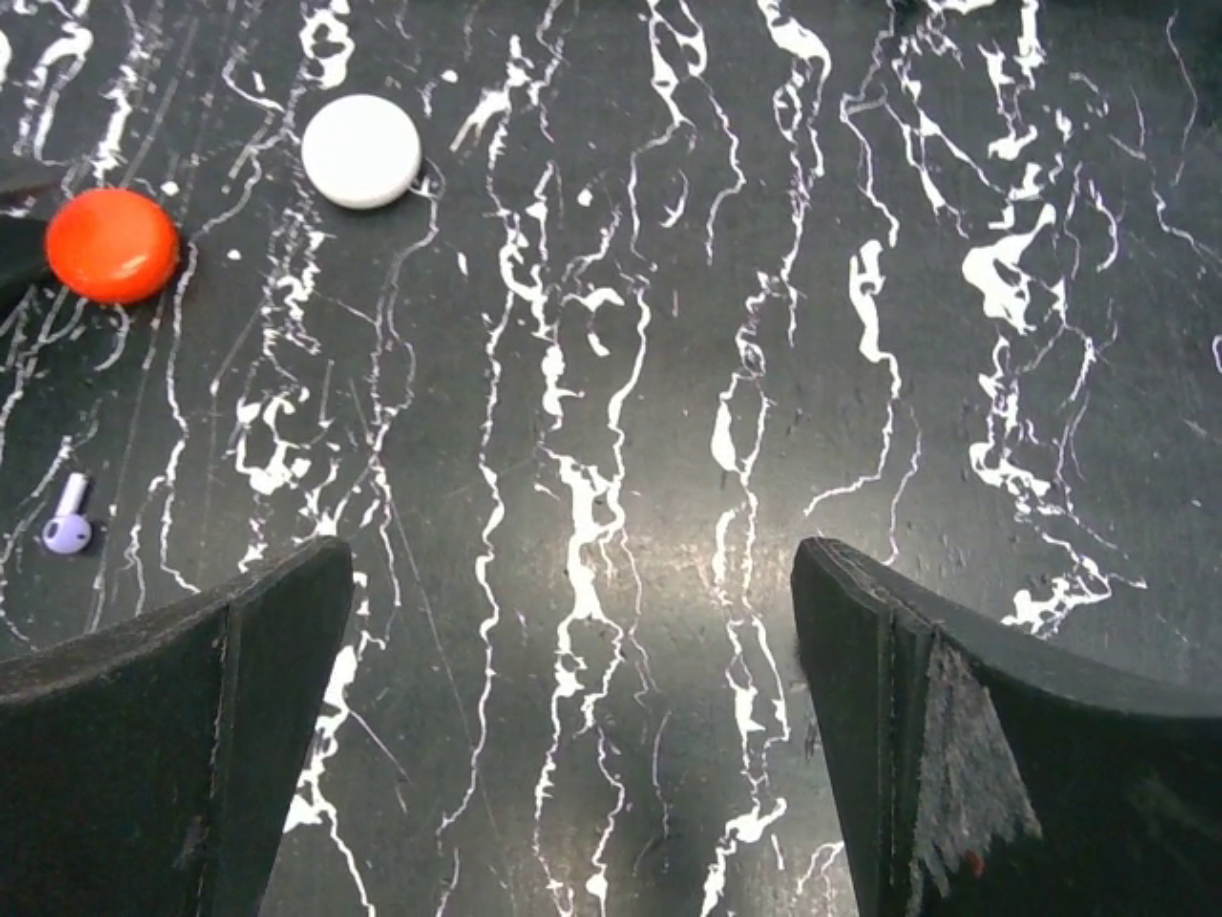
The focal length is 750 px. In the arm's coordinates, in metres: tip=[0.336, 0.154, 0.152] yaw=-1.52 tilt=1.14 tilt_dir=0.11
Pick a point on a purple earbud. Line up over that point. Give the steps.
Purple earbud: pixel (65, 535)
Spot straight below the gripper: (622, 604)
Gap right in the picture ≈ -0.215 m
Gap up in the picture ≈ 0.026 m
Picture right, in the arm's axes = (cos(yaw), sin(yaw)) = (cos(-1.52), sin(-1.52)) = (0.051, -0.999)
Picture up, in the arm's axes = (-sin(yaw), cos(yaw)) = (0.999, 0.051)
Move = gap right · picture right + gap up · picture up = -0.215 · (0.051, -0.999) + 0.026 · (0.999, 0.051) = (0.015, 0.216) m
Target = tip + move = (0.336, 0.154) + (0.015, 0.216) = (0.351, 0.370) m
Distance to move = √(0.015² + 0.216²) = 0.217 m
Lined up before moving (within 0.02 m)? 0.217 ≥ 0.02, so no
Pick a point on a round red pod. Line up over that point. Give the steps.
Round red pod: pixel (111, 243)
Spot straight below the gripper: (622, 604)
Gap right in the picture ≈ -0.209 m
Gap up in the picture ≈ 0.146 m
Picture right, in the arm's axes = (cos(yaw), sin(yaw)) = (cos(-1.52), sin(-1.52)) = (0.051, -0.999)
Picture up, in the arm's axes = (-sin(yaw), cos(yaw)) = (0.999, 0.051)
Move = gap right · picture right + gap up · picture up = -0.209 · (0.051, -0.999) + 0.146 · (0.999, 0.051) = (0.135, 0.216) m
Target = tip + move = (0.336, 0.154) + (0.135, 0.216) = (0.471, 0.370) m
Distance to move = √(0.135² + 0.216²) = 0.255 m
Lined up before moving (within 0.02 m)? 0.255 ≥ 0.02, so no
